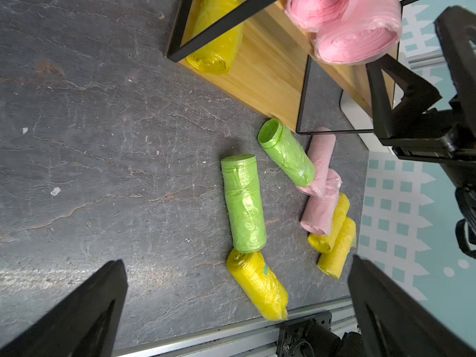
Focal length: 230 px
Edge to edge, the green roll at pixel (243, 205) spans 5.2cm.
End to end, the green roll at pixel (243, 205) spans about 13.6cm.
From the image, the width of the yellow roll at pixel (248, 268) is estimated at 5.1cm.
The camera's distance to the yellow roll at pixel (248, 268) comes out to 33.4cm.
From the viewpoint of this photo, the pale pink roll at pixel (319, 209) is 46.7cm away.
The green roll at pixel (243, 205) lies at roughly 33.0cm from the camera.
